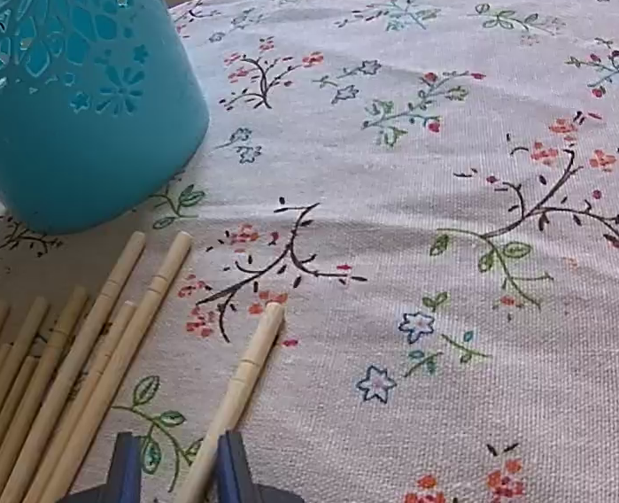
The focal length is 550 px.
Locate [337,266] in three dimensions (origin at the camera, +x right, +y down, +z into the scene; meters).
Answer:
(0.008, 0.004, 0.155)

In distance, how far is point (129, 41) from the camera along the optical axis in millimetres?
167

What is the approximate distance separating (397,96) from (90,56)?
11.0 cm

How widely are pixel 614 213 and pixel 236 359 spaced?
0.379ft

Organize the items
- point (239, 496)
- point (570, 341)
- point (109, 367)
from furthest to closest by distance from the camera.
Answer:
point (109, 367), point (570, 341), point (239, 496)

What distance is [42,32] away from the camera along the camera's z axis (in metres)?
0.141

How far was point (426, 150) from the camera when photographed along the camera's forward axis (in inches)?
6.96

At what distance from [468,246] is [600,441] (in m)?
0.064

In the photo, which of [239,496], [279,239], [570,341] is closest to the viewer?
[239,496]

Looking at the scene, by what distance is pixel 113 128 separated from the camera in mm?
177

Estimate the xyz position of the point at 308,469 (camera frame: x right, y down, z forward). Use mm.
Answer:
(1, 48, 116)

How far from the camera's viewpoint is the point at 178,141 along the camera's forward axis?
0.202 m

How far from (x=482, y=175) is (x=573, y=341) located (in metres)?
0.061

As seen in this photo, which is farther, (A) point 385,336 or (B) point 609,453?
(A) point 385,336

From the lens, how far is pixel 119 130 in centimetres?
17.8

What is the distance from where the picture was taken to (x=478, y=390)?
4.64 inches

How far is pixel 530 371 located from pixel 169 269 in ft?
0.358

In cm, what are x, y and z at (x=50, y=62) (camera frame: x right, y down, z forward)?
(-7.6, -6.1, 14.9)

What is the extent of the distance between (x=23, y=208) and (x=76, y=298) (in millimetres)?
54

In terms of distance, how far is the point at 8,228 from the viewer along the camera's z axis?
0.715 feet

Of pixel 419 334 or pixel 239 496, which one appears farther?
pixel 419 334

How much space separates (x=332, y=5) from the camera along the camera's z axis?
10.44 inches

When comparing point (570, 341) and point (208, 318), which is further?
point (208, 318)
